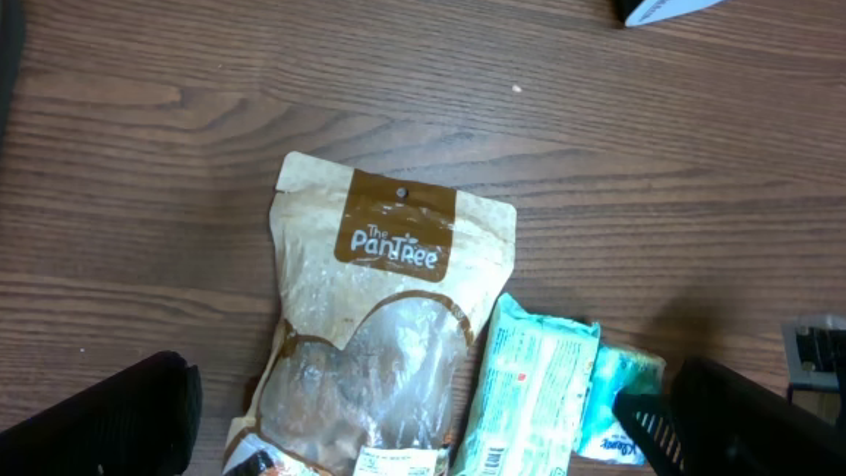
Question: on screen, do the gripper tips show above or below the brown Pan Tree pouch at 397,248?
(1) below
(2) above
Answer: 1

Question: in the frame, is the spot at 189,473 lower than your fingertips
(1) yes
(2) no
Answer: 1

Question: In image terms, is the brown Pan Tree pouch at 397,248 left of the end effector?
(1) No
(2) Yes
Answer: 2

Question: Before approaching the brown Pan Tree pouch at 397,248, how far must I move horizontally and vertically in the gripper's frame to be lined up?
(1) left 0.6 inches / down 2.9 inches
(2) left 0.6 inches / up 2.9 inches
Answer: 1

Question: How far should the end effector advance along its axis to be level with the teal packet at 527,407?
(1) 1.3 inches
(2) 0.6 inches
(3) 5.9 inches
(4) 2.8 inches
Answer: 3

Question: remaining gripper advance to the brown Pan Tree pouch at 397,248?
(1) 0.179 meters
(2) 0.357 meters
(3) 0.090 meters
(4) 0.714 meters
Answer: 1

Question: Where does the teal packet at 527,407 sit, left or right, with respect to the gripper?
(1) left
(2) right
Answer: 2

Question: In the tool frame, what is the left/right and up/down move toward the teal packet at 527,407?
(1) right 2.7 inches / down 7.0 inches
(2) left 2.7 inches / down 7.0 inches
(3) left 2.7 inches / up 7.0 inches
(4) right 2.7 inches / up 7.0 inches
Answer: 1

